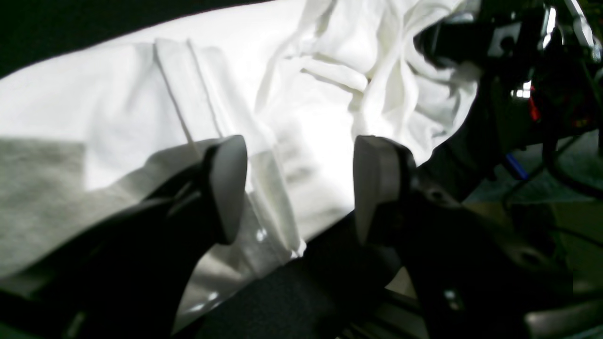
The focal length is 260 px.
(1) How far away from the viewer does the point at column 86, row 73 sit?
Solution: 0.136 meters.
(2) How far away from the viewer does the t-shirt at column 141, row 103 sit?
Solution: 0.135 meters.
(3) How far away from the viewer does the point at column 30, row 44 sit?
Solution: 0.128 meters.
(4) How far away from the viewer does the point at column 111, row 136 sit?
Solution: 0.129 meters.
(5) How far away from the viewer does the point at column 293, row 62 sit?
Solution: 0.183 meters.
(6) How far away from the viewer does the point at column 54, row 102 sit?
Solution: 0.128 meters.
